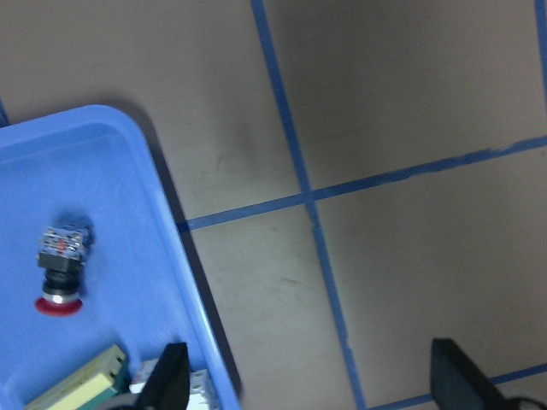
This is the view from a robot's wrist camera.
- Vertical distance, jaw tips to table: 20.4 cm
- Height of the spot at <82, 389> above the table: 3.2 cm
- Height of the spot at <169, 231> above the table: 1.7 cm
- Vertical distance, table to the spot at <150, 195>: 1.9 cm
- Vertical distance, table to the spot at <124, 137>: 1.9 cm
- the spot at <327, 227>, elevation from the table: 0.0 cm
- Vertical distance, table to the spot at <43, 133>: 2.6 cm
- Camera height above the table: 34.8 cm
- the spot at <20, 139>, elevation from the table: 2.7 cm
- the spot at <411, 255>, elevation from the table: 0.0 cm
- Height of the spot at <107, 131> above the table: 1.6 cm
